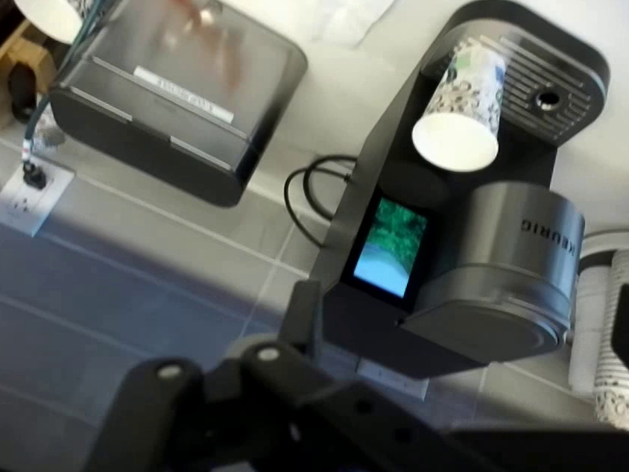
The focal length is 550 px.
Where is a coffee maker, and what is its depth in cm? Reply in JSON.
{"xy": [446, 303], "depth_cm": 48.3}
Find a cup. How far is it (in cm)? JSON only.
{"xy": [457, 126], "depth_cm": 53.3}
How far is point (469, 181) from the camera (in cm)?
61.3
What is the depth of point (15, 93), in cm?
71.9
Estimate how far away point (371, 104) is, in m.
0.770
